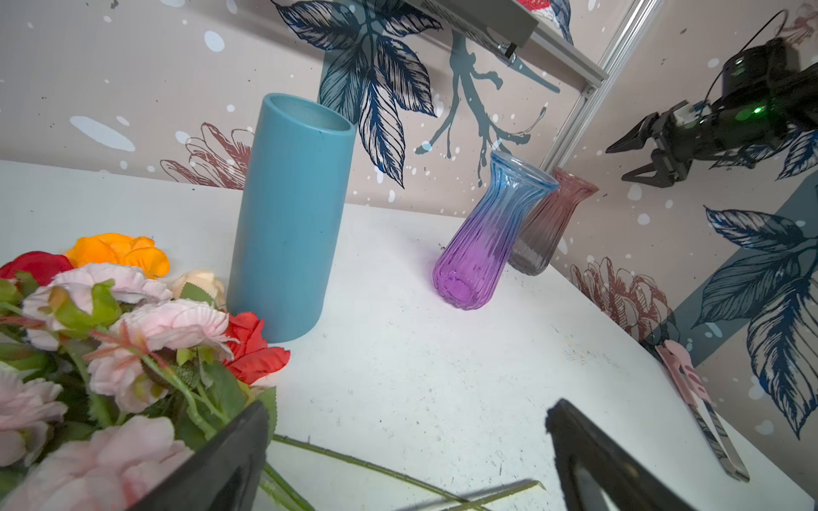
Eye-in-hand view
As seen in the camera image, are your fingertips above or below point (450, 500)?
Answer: above
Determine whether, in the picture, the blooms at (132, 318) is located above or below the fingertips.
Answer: above
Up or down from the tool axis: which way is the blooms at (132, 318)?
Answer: down
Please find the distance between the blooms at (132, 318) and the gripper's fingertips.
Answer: approx 194 mm
